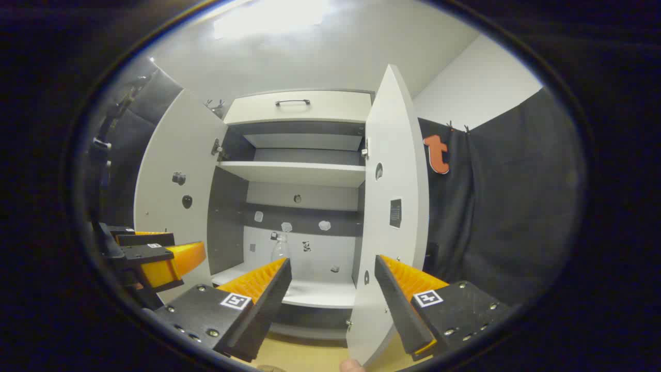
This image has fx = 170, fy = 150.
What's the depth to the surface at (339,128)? Roughly 0.512 m.
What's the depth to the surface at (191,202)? Roughly 0.333 m.
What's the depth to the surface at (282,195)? Roughly 0.710 m.
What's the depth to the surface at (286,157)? Roughly 0.719 m.
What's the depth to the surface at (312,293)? Roughly 0.490 m.
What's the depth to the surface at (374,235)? Roughly 0.316 m.
